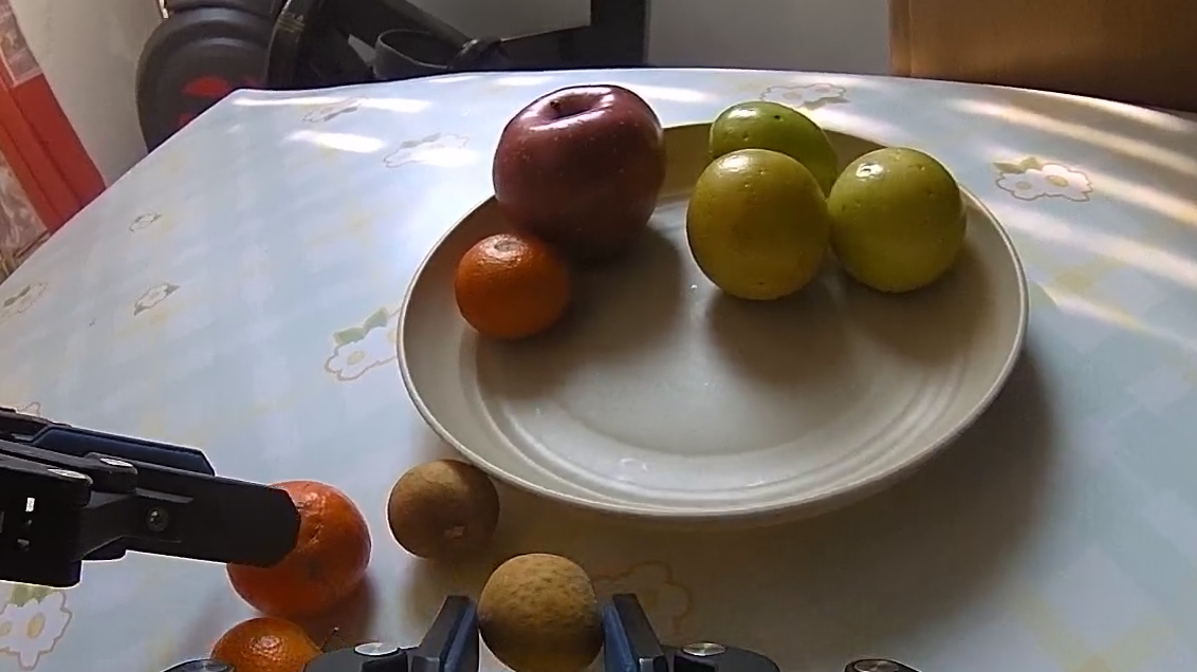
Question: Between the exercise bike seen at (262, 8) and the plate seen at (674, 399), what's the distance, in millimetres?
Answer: 908 mm.

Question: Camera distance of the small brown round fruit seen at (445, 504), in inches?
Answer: 7.9 in.

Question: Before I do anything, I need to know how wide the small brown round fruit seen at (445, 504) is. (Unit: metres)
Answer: 0.030 m.

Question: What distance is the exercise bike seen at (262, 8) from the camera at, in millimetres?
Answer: 859 mm.

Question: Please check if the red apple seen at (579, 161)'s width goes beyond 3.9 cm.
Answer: Yes.

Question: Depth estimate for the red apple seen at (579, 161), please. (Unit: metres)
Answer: 0.248 m.

